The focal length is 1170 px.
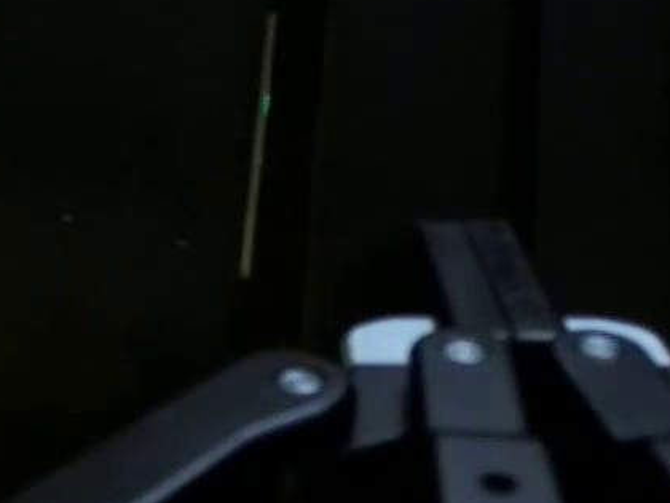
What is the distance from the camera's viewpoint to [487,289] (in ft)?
0.48

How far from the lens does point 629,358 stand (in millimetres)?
130

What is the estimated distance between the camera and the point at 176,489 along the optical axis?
0.10 m

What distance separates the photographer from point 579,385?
124 mm

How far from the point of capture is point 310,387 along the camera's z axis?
0.12 m

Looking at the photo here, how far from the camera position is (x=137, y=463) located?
10.7 cm

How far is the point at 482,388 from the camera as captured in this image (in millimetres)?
122

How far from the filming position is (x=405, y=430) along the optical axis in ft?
0.41

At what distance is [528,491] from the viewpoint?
99 mm
